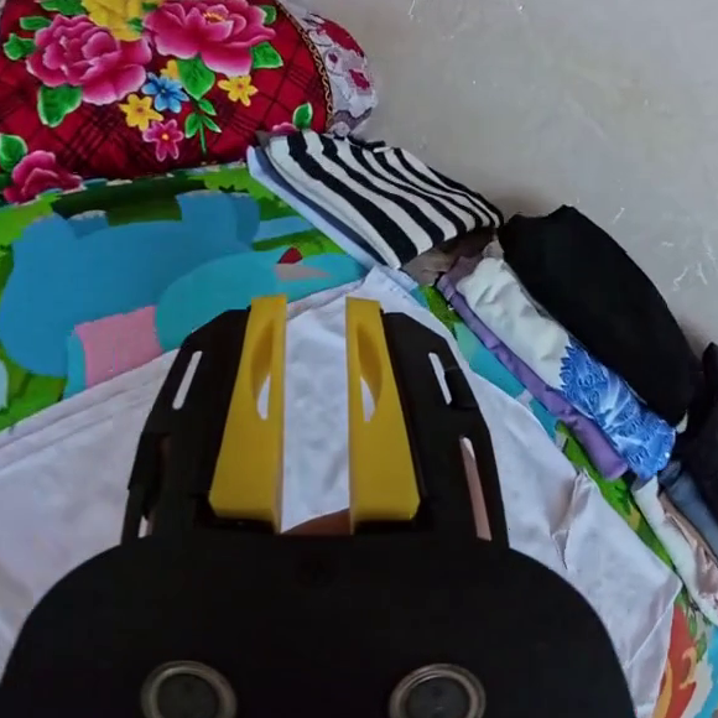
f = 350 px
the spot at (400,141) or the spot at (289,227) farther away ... spot at (400,141)
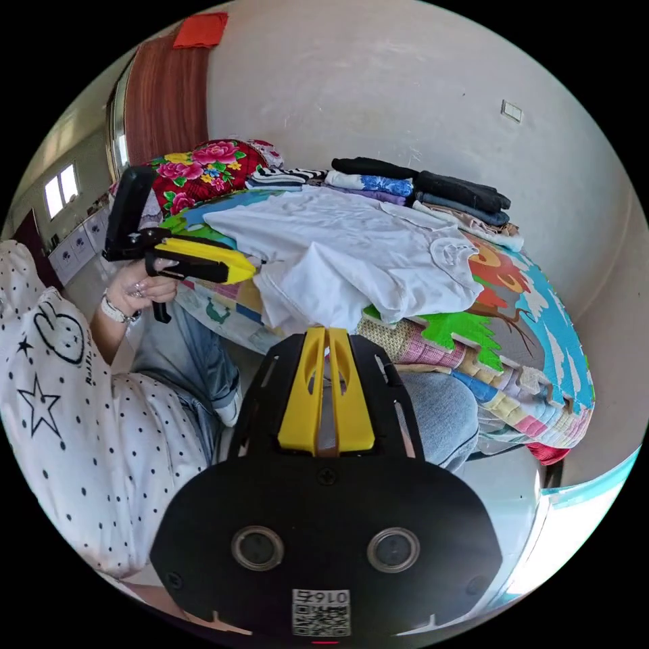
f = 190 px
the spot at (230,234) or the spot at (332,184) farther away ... spot at (332,184)
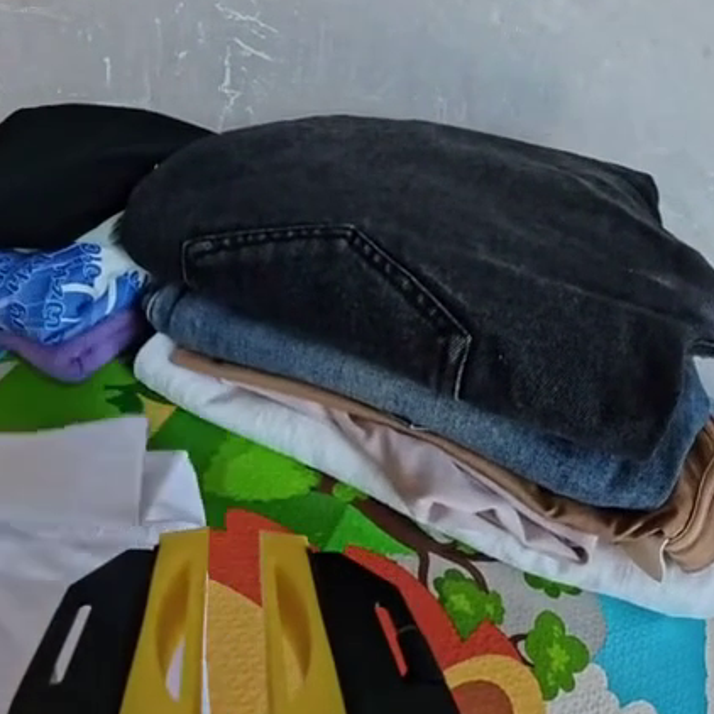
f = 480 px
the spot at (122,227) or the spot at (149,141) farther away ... spot at (149,141)
